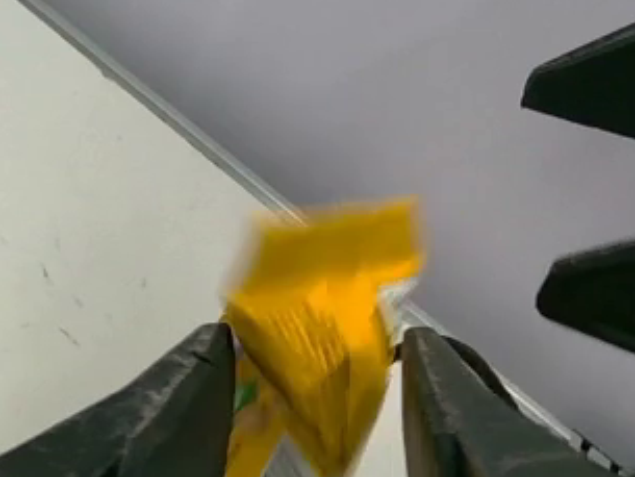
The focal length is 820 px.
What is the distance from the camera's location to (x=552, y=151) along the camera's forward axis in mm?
540

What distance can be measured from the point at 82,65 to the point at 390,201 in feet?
0.83

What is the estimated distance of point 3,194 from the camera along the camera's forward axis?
0.52 m

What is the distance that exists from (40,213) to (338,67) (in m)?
0.23

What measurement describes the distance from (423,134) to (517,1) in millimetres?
117

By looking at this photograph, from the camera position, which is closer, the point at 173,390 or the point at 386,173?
the point at 173,390

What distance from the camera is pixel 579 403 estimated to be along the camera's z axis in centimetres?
63.8

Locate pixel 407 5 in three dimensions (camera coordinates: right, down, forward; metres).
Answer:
(0.059, -0.153, 0.537)

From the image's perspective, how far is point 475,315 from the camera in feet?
2.09

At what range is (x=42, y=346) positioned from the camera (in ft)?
1.53

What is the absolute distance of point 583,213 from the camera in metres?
0.55

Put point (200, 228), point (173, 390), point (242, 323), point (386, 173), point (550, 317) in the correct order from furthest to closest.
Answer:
point (386, 173), point (200, 228), point (550, 317), point (242, 323), point (173, 390)

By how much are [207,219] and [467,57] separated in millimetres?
210

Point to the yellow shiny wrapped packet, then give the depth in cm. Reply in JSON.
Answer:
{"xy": [319, 307], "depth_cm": 14.6}

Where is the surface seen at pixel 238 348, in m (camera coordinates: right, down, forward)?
(-0.014, 0.020, 0.145)

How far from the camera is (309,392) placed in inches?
5.59

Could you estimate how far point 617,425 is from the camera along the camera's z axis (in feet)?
2.08
